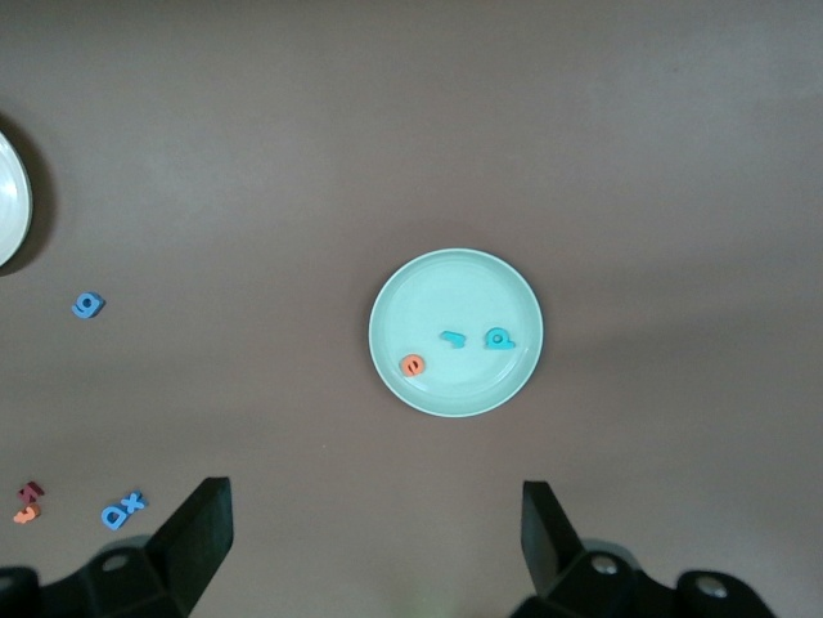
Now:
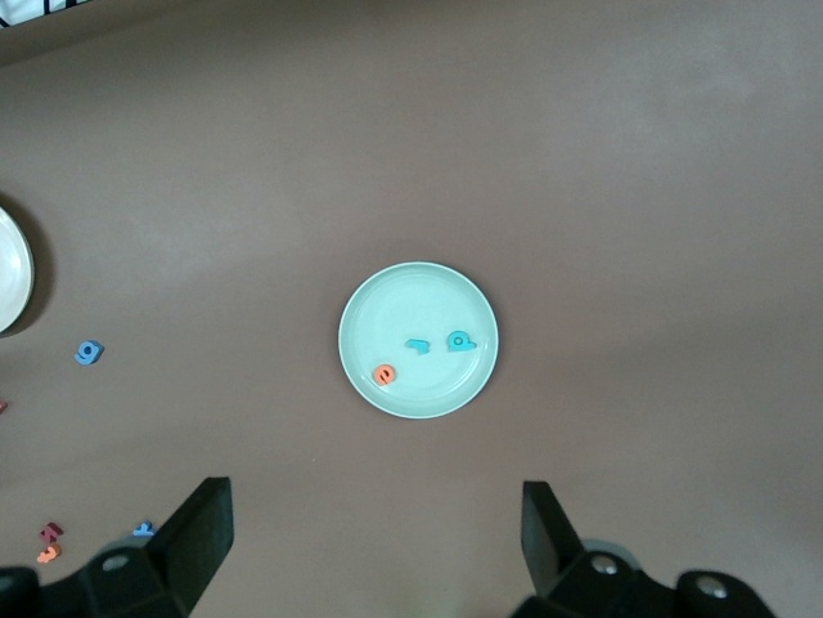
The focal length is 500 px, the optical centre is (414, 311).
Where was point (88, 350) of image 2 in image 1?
[87, 303]
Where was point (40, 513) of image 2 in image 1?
[20, 471]
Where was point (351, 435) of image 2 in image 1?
[368, 425]
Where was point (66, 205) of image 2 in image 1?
[75, 136]
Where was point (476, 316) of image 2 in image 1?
[520, 313]
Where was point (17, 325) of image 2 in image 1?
[10, 264]
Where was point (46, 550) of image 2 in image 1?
[25, 510]
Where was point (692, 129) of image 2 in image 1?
[786, 138]
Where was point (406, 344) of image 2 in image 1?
[441, 336]
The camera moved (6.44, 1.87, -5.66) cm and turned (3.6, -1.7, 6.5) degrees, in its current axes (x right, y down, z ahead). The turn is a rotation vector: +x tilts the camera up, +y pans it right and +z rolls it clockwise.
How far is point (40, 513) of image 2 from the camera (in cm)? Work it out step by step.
Match in image 1: (20, 471)
Lens distortion: small
With the camera's turn undone = (20, 471) rotated by (-3.6, 1.7, -6.5) degrees = (56, 546)
Disparity in y = 546 − 513 = 33 px
Pixels from centre = 546 − 311 = 235 px
Depth = (focal length × move down − pixels from centre × move ahead) / disparity = (500 × 1.87 − 235 × (-5.66)) / 33 = (935 − (-1330.1)) / 33 = 2265.1 / 33 = 68.6 cm
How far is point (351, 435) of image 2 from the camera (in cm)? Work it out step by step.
Match in image 1: (368, 425)
Lens distortion: small
With the camera's turn undone = (368, 425) rotated by (-3.6, 1.7, -6.5) degrees = (397, 462)
Disparity in x = 397 − 351 = 46 px
Pixels from centre = 397 − 414 = -17 px
Depth = (focal length × move right − pixels from centre × move ahead) / disparity = (500 × 6.44 − (-17) × (-5.66)) / 46 = (3220 − 96.22) / 46 = 3123.78 / 46 = 67.9 cm
